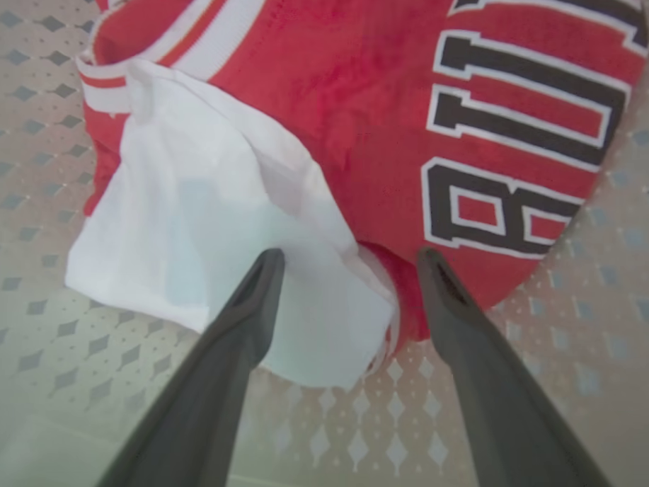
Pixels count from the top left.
Of the surface at 32,210 and the surface at 5,342, which one is farther from the camera?

The surface at 32,210

Can you measure the surface at 71,141 to the surface at 13,141?

0.9 in

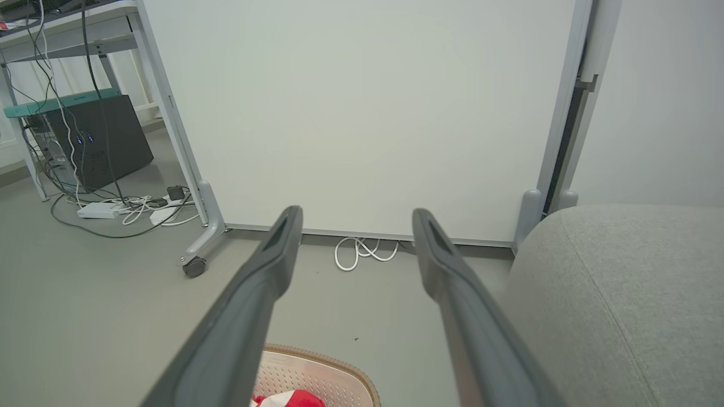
Of the surface at 147,96 and the dark computer case at 101,141, which one is farther from the camera?

The surface at 147,96

Can you measure the dark computer case at 101,141 to the surface at 542,205?

85.9 in

